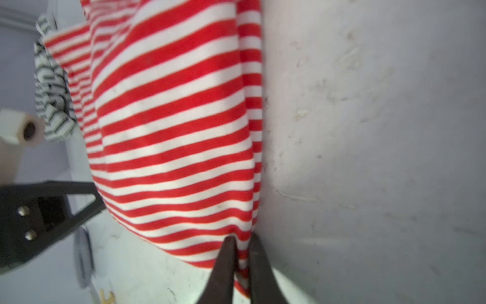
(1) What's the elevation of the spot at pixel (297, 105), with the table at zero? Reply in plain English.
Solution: Its height is 0.0 cm.
